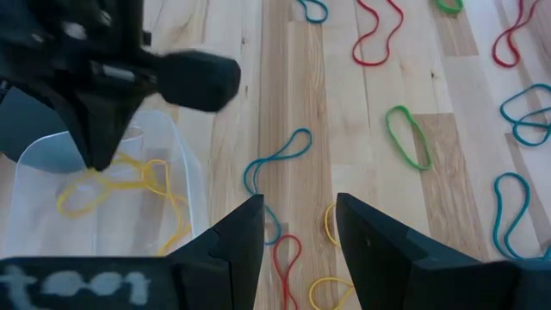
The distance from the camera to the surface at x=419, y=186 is 27.1 centimeters.
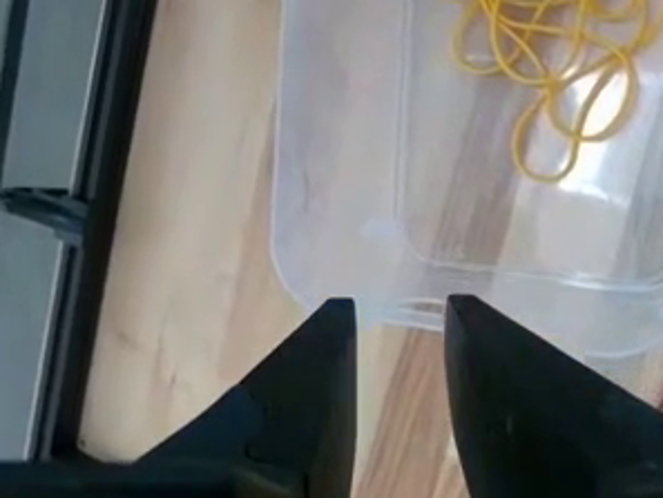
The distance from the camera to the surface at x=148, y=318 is 41.2 centimeters.
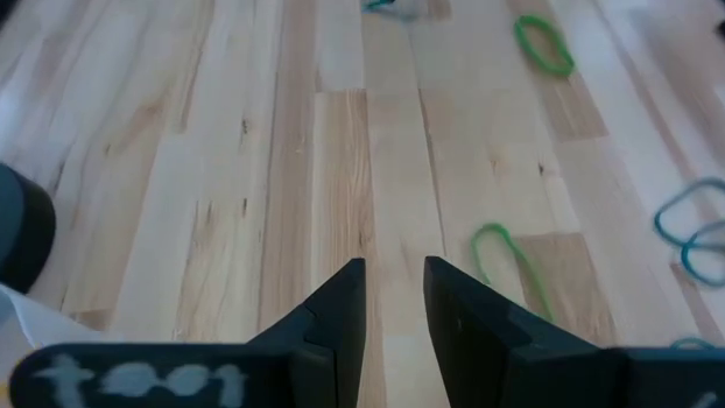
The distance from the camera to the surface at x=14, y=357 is 23.6 centimeters.
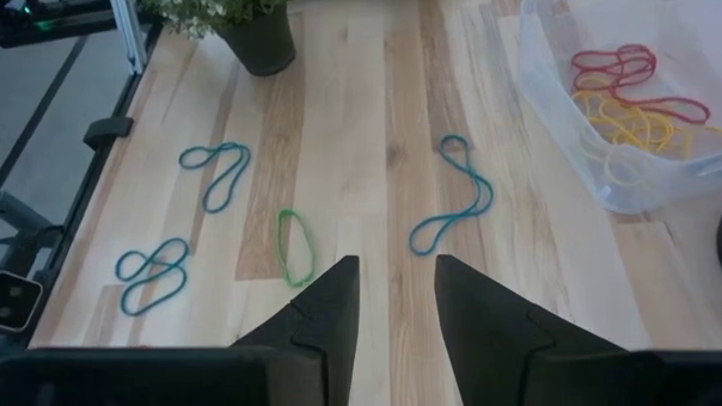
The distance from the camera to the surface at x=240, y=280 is 33.4 centimeters.
